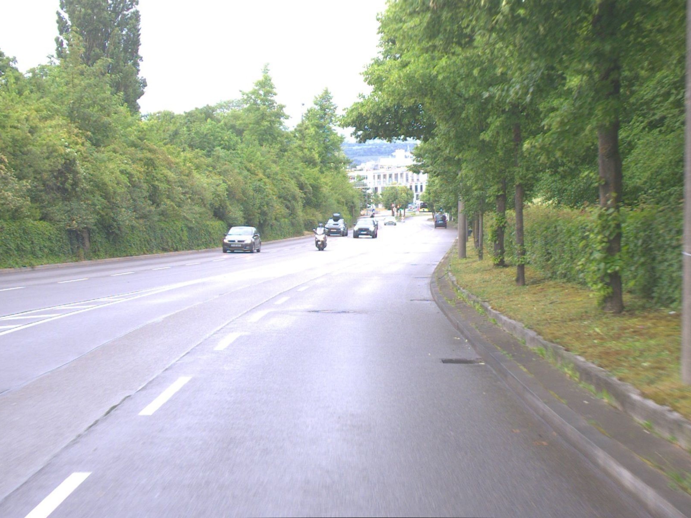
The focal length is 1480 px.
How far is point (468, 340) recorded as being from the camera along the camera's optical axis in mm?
20644

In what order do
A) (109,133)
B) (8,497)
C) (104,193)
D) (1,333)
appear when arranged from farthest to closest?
1. (109,133)
2. (104,193)
3. (1,333)
4. (8,497)

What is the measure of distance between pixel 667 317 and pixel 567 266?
11349 millimetres

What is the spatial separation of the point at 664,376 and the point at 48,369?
717 centimetres

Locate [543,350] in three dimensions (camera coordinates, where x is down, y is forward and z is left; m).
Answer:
(1.01, 16.41, -2.19)

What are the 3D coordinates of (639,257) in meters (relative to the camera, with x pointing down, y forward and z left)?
(-0.02, 18.07, -3.59)

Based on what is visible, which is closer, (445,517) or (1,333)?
(445,517)

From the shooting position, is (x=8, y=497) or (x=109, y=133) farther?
(x=109, y=133)

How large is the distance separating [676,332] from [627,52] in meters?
3.09

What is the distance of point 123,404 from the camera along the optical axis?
1296 centimetres

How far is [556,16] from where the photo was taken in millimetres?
15511

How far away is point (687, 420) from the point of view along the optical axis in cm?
953

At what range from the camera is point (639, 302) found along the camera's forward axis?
19.0 metres

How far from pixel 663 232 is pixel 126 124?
51.0 metres

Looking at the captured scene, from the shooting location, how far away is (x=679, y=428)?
31.1 ft

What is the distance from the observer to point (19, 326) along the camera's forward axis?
2214 centimetres

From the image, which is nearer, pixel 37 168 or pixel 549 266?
pixel 549 266

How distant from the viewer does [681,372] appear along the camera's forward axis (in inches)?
470

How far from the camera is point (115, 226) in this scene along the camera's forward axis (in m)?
60.3

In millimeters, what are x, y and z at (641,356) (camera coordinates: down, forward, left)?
(886, 13455, -2700)

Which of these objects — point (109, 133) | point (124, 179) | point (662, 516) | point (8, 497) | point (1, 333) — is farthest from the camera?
point (109, 133)

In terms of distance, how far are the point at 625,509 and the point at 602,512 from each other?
154 mm

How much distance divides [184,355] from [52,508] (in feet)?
31.8
